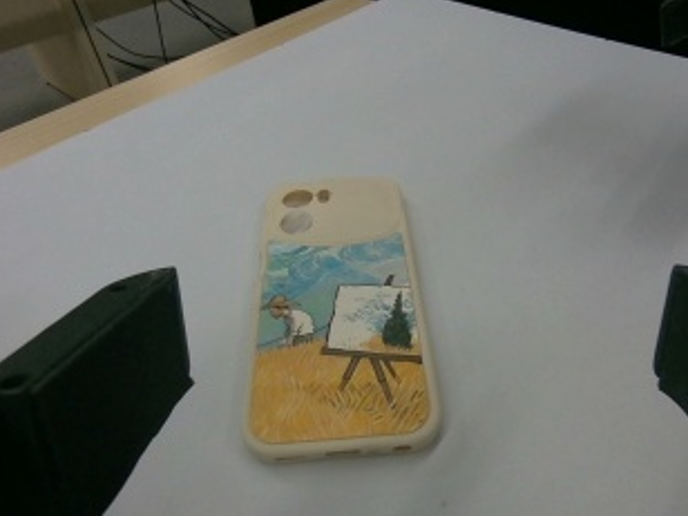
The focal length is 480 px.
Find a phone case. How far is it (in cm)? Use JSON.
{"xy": [345, 389], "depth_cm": 19.4}
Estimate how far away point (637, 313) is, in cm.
23.6
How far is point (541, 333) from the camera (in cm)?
22.8
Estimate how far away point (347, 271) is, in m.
0.24
